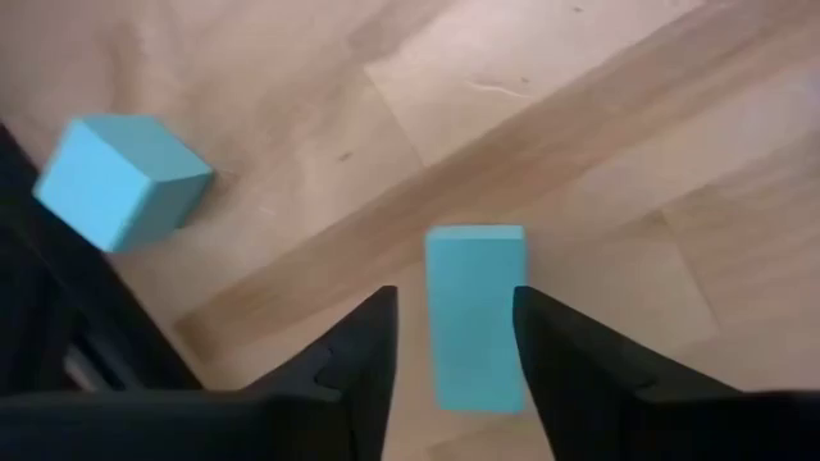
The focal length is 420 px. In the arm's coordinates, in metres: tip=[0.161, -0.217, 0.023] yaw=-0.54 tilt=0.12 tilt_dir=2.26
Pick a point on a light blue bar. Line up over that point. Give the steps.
Light blue bar: at (474, 314)
Spot straight below the gripper: (453, 281)
Gap right in the image ≈ 0.006 m
Gap up in the image ≈ -0.010 m
Image right, in the arm's axes = (cos(yaw), sin(yaw)) = (cos(-0.54), sin(-0.54)) = (0.858, -0.514)
Image up, in the arm's axes = (-sin(yaw), cos(yaw)) = (0.514, 0.858)
Move = gap right × image right + gap up × image up = 0.006 × (0.858, -0.514) + (-0.010) × (0.514, 0.858) = (0.000, -0.012) m
New position = tip + move = (0.161, -0.217) + (0.000, -0.012) = (0.161, -0.229) m
Length of the move = √(0.000² + (-0.012)²) = 0.012 m
Lined up before the move (within 0.02 m)? 0.012 < 0.02, so yes
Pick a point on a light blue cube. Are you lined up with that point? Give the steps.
Light blue cube: at (122, 179)
Spot straight below the gripper: (453, 281)
Gap right in the image ≈ -0.094 m
Gap up in the image ≈ 0.031 m
Image right, in the arm's axes = (cos(yaw), sin(yaw)) = (cos(-0.54), sin(-0.54)) = (0.858, -0.514)
Image up, in the arm's axes = (-sin(yaw), cos(yaw)) = (0.514, 0.858)
Move = gap right × image right + gap up × image up = -0.094 × (0.858, -0.514) + 0.031 × (0.514, 0.858) = (-0.065, 0.075) m
New position = tip + move = (0.161, -0.217) + (-0.065, 0.075) = (0.096, -0.142) m
Length of the move = √((-0.065)² + 0.075²) = 0.099 m
Lined up (within 0.02 m)? 0.099 ≥ 0.02, so no
